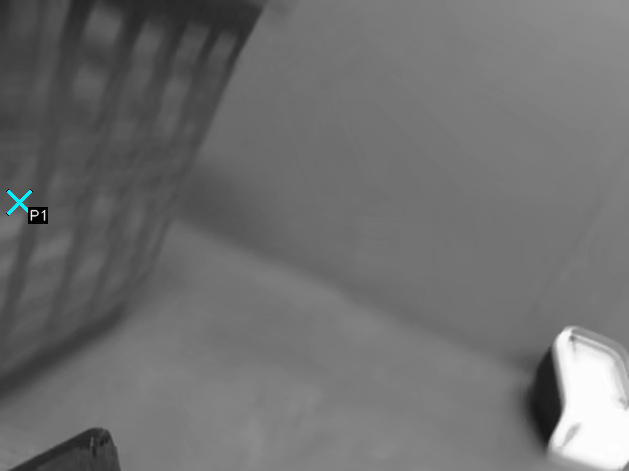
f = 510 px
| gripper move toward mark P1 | Left: 157 mm / up: 7 mm / forward: 141 mm |
